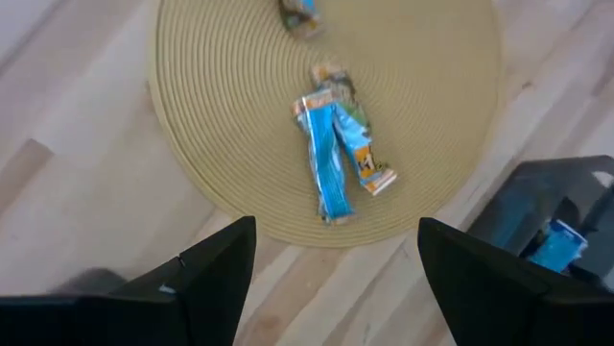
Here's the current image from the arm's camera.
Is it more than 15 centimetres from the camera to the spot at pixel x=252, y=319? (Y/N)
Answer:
Y
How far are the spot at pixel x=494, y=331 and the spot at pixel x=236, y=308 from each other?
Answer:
About 6.4 centimetres
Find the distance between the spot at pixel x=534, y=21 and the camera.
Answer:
About 34.7 centimetres
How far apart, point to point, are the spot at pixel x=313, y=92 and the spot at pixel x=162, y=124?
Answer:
About 14.5 centimetres
